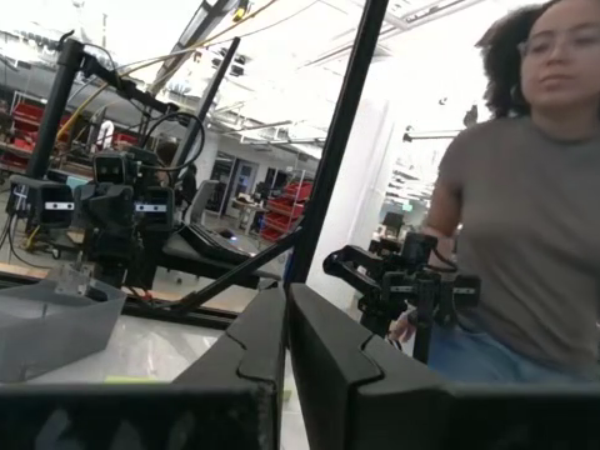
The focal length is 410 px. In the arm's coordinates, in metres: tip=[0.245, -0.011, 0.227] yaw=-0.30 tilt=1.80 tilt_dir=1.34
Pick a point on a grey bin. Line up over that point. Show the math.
Grey bin: at (18, 330)
Where the gripper would land: below the image
Gap right in the image ≈ -0.191 m
Gap up in the image ≈ 0.261 m
Image right, in the arm's axes = (cos(yaw), sin(yaw)) = (cos(-0.30), sin(-0.30)) = (0.955, -0.296)
Image up, in the arm's axes = (-sin(yaw), cos(yaw)) = (0.296, 0.955)
Move = gap right × image right + gap up × image up = -0.191 × (0.955, -0.296) + 0.261 × (0.296, 0.955) = (-0.105, 0.306) m
Goal = tip + move = (0.245, -0.011) + (-0.105, 0.306) = (0.140, 0.295) m
Length of the move = √((-0.105)² + 0.306²) = 0.324 m
Lined up to begin with (within 0.02 m)? 0.324 ≥ 0.02, so no
